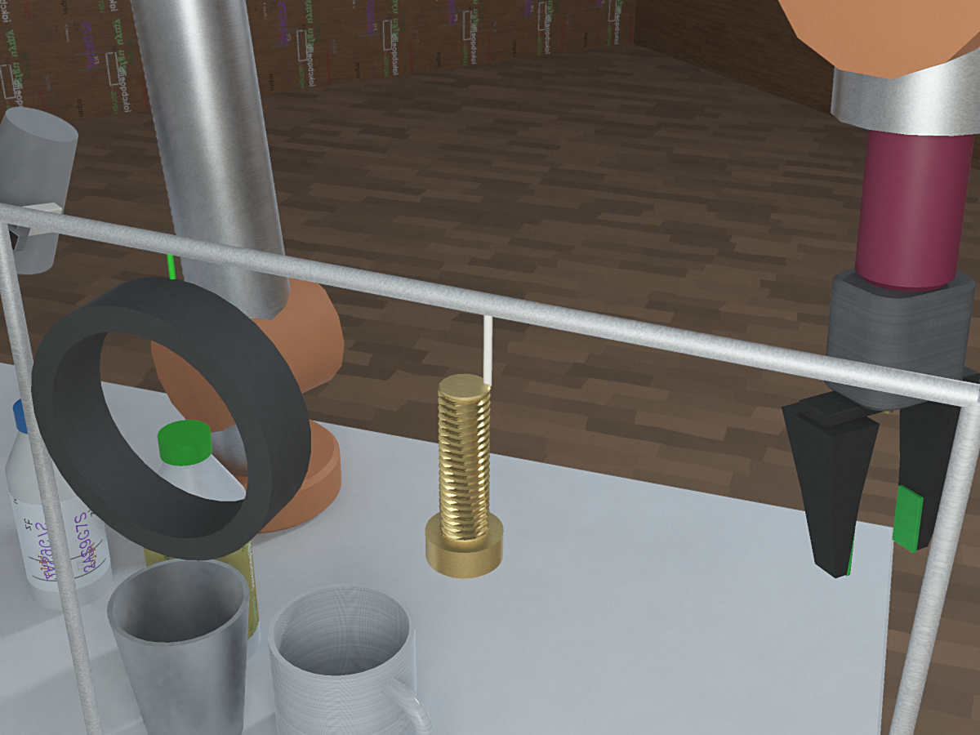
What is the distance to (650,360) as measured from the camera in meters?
2.462

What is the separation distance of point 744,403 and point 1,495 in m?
1.622

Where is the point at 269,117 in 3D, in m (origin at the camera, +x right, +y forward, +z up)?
(-0.691, 3.872, 0.785)

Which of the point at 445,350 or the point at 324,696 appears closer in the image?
the point at 324,696

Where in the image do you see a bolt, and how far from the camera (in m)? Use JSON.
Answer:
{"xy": [464, 484], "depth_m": 0.372}

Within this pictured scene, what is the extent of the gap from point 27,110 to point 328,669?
0.490 m

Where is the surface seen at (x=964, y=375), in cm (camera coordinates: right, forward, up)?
(21.2, 55.0, -0.3)

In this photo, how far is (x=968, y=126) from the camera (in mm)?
461

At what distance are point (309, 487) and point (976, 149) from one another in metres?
3.086

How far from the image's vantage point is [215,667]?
661mm

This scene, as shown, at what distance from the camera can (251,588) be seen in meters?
0.757

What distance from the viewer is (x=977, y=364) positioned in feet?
8.070

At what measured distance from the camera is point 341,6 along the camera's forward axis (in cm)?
409.9

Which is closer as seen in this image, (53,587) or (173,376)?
(53,587)

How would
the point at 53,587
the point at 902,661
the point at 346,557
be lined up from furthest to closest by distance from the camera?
the point at 902,661
the point at 346,557
the point at 53,587

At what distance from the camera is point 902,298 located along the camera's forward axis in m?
0.499

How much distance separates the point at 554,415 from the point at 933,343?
5.775ft

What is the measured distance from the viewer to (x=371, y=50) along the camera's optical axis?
4220mm
